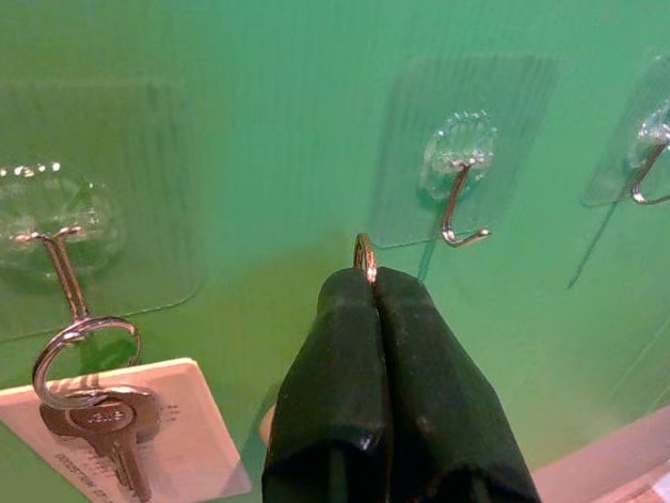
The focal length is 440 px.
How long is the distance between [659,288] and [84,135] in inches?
11.62

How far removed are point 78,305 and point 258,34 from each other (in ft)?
0.248

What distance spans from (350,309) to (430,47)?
6.5cm

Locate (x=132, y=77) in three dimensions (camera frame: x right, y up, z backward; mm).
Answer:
(-38, 33, -81)

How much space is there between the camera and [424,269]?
0.148m

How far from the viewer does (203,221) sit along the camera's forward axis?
0.105m

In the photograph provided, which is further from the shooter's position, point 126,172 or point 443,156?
point 443,156

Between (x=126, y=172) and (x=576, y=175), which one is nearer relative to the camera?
(x=126, y=172)

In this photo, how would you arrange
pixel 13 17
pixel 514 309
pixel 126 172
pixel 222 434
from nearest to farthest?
pixel 13 17 → pixel 126 172 → pixel 222 434 → pixel 514 309

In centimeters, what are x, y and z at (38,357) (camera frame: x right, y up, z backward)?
(-7.3, -2.6, -10.6)

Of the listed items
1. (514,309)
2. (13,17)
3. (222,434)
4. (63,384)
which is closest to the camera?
(13,17)

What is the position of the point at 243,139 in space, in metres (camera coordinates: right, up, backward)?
(-0.021, 0.025, -0.097)

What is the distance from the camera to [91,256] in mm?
99

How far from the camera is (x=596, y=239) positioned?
0.186 m

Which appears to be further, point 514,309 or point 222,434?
point 514,309

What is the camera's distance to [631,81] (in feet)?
0.445

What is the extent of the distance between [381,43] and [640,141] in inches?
4.66

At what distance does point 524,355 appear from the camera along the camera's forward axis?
0.227m

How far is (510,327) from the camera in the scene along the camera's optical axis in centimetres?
20.1

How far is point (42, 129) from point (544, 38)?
0.120 metres

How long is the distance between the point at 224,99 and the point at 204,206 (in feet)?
0.084

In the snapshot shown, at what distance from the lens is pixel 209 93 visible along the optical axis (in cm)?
8.9

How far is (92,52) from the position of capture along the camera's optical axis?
77 mm
